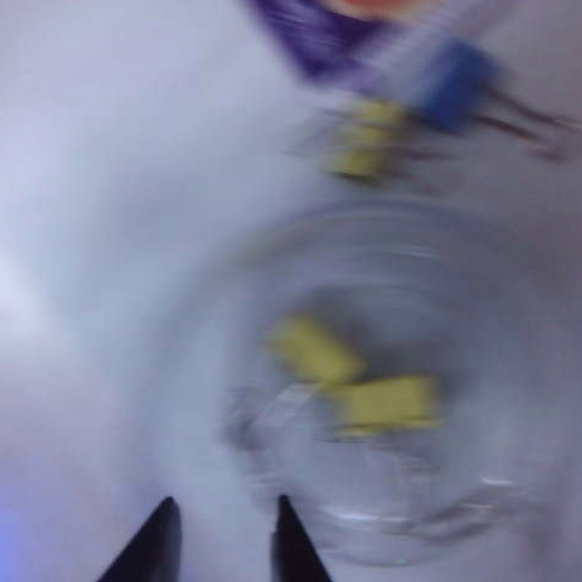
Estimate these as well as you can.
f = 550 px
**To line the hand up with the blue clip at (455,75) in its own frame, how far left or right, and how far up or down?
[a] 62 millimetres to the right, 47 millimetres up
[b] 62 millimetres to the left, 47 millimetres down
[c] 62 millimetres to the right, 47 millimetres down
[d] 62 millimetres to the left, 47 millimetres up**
a

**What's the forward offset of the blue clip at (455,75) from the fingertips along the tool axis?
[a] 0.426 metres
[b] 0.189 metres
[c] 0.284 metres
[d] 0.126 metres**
d

